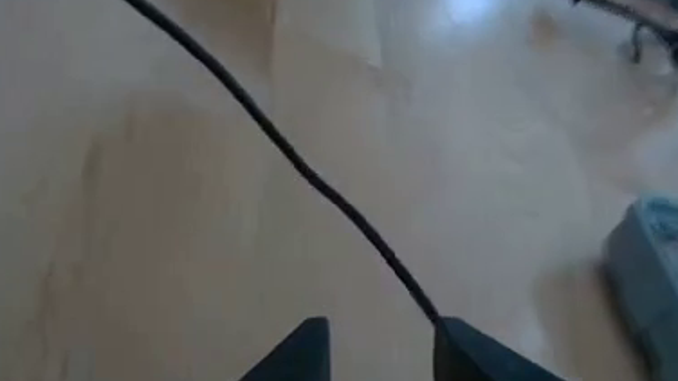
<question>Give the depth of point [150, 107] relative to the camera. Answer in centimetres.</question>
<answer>16.1 centimetres</answer>
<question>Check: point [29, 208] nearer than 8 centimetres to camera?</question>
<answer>Nope</answer>
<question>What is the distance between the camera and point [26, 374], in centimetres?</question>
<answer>10.3 centimetres</answer>
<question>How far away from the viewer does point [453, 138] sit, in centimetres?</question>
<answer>21.5 centimetres</answer>
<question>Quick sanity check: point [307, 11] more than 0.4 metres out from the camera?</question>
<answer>Nope</answer>
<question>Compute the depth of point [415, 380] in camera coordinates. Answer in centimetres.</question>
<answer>13.9 centimetres</answer>
